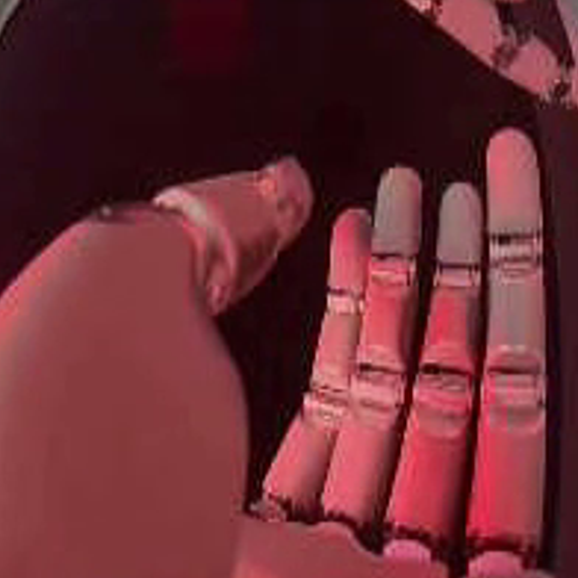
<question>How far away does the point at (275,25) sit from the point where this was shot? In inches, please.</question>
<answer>Around 31.9 inches</answer>
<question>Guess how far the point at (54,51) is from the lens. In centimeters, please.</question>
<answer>Around 101.1 centimeters</answer>
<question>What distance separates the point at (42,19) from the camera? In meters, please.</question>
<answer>Around 1.101 meters</answer>
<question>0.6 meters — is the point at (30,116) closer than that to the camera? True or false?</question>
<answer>False</answer>
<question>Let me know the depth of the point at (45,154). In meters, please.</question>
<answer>Around 0.877 meters</answer>
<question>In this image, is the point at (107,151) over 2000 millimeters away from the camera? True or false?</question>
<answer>False</answer>
